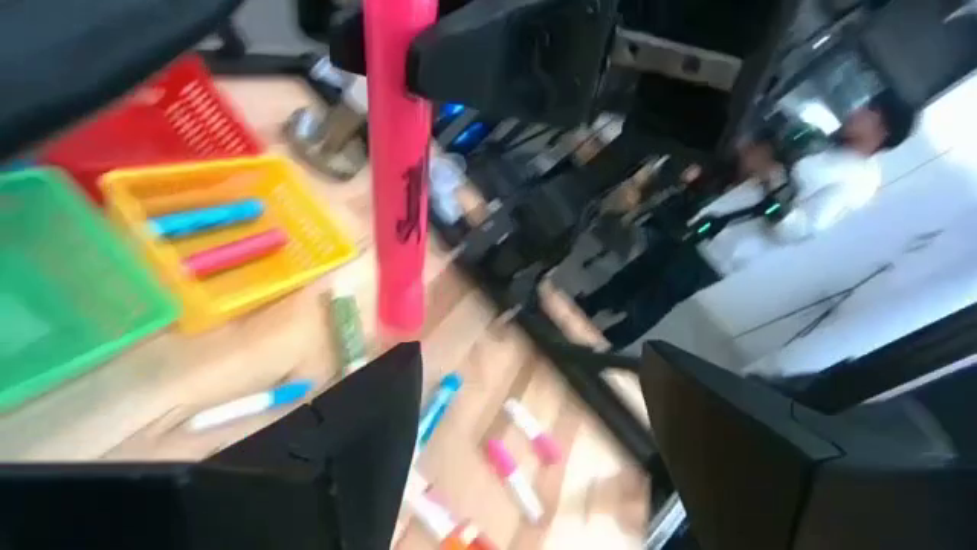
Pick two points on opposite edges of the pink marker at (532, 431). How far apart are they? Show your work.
Actual size ~ 8.9 cm
Edge pixels: (507, 400), (557, 462)
Apparent size = sqrt((557 - 507)**2 + (462 - 400)**2) = 80 px
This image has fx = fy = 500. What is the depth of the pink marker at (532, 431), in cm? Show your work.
Depth = focal length * actual size / apparent size = 500 * 8.9 / 80 = 55.6 cm
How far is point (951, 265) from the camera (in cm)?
348.0
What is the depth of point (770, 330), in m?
4.154
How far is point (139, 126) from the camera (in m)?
0.410
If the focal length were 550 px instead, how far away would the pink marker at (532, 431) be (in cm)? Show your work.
Depth = focal length * actual size / apparent size = 550 * 8.9 / 80 = 61.2 cm
